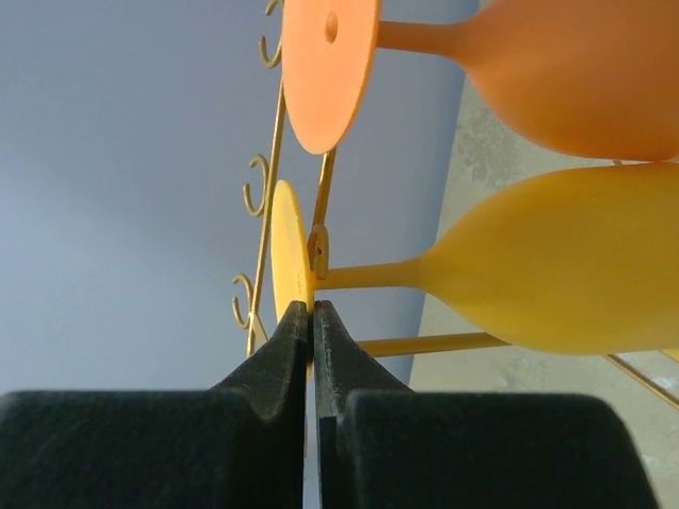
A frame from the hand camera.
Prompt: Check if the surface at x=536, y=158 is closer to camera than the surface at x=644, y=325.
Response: no

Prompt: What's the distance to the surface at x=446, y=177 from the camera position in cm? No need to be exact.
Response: The camera is separated from the surface at x=446, y=177 by 66 cm.

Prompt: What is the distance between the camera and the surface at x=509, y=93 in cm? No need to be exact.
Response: The distance between the camera and the surface at x=509, y=93 comes out to 16 cm.

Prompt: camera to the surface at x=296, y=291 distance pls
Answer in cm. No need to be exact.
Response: Seen from the camera, the surface at x=296, y=291 lies at a depth of 15 cm.

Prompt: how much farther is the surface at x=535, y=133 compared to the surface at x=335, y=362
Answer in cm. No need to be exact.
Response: From the camera, the surface at x=535, y=133 is more distant than the surface at x=335, y=362 by 7 cm.

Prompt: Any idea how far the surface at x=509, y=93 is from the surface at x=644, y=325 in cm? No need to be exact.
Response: The surface at x=644, y=325 lies at a distance from the surface at x=509, y=93 of about 9 cm.

